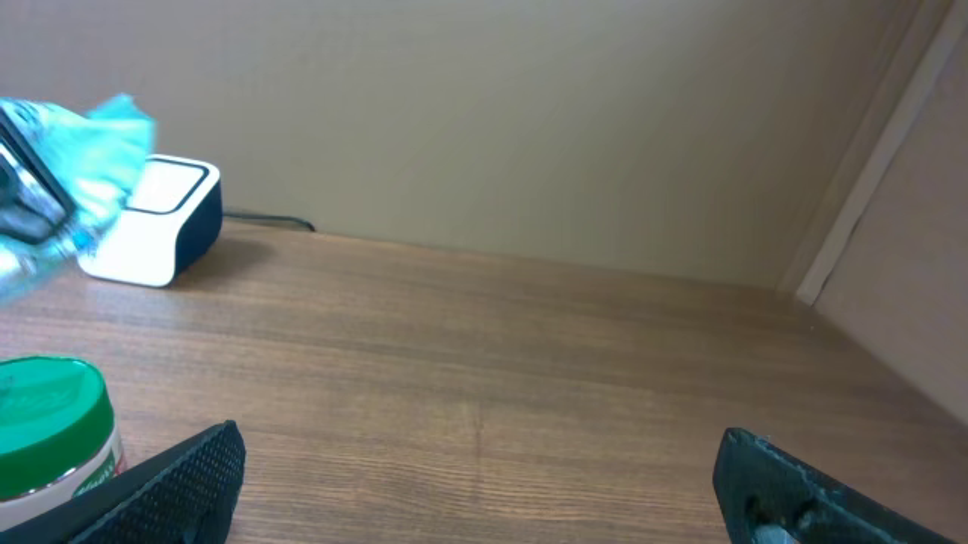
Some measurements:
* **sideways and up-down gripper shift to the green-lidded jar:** Left: 175 millimeters, down: 84 millimeters
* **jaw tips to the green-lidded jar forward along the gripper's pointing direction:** 80 millimeters
